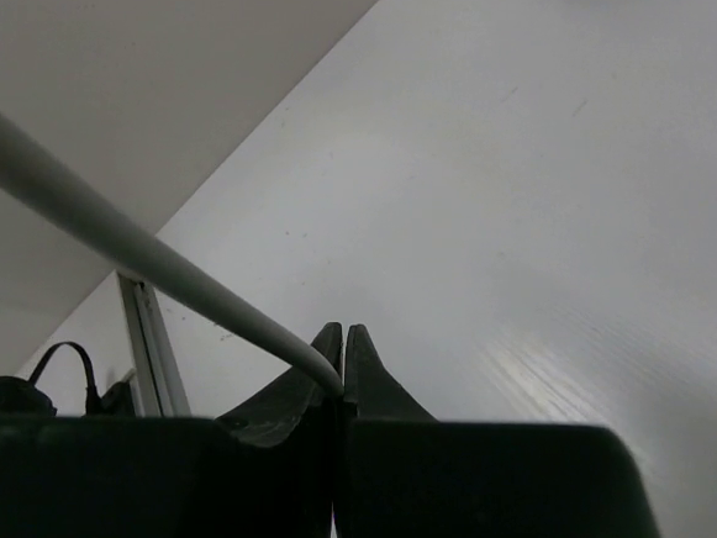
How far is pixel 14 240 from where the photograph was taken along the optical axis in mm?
547

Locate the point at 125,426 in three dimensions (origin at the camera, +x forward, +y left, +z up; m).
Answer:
(0.034, 0.016, -0.011)

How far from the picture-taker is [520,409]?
0.259 metres

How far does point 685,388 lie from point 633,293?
0.182 feet

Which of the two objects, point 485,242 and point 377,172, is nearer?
point 485,242

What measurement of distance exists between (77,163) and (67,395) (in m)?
0.257

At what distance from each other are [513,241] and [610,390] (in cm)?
11.3

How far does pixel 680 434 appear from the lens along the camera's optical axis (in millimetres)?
213

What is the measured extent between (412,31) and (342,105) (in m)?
0.111

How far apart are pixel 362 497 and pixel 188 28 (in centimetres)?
60.2

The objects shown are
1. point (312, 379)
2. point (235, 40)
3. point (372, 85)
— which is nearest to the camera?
point (312, 379)

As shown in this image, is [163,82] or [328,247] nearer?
[328,247]

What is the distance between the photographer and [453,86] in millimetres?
436

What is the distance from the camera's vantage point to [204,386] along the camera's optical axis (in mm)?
417

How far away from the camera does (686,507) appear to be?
7.84 inches

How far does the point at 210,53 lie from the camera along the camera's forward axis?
1.814 feet

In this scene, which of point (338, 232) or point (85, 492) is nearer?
point (85, 492)

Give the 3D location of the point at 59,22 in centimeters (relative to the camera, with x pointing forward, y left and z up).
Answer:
(47.7, 29.4, 24.2)

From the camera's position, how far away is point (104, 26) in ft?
1.621

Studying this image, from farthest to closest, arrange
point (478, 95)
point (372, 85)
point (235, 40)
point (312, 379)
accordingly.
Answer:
point (235, 40), point (372, 85), point (478, 95), point (312, 379)

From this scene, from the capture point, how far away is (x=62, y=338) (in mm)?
606

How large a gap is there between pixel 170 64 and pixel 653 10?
18.35 inches

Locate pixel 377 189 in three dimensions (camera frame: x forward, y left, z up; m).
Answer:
(0.423, -0.016, 0.069)
